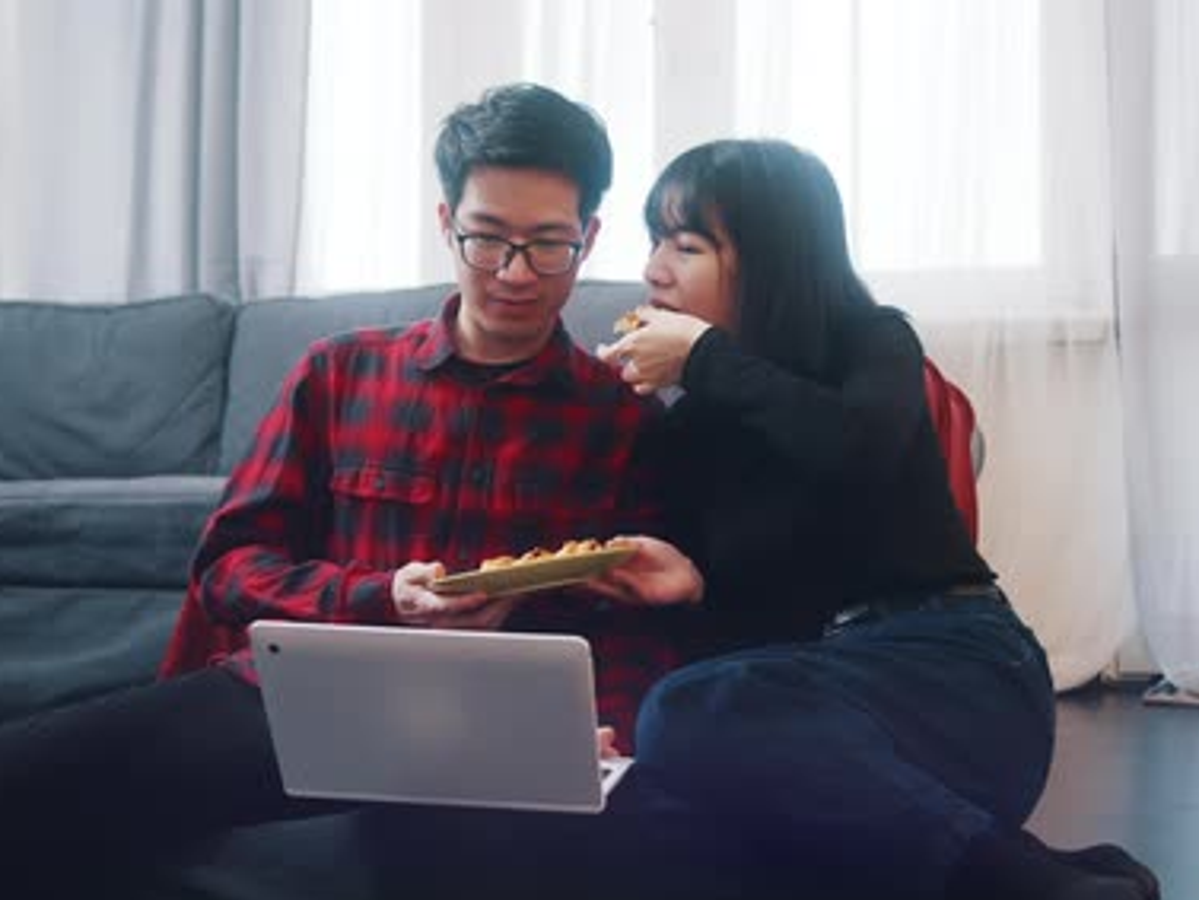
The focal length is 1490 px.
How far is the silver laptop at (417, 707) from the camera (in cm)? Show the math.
Edges: (271, 743), (630, 760)
Actual size ~ 26.1 cm
Apparent size = sqrt((630 - 271)**2 + (760 - 743)**2) = 359 px
Distance = focal length * actual size / apparent size = 1490 * 26.1 / 359 = 108.3 cm
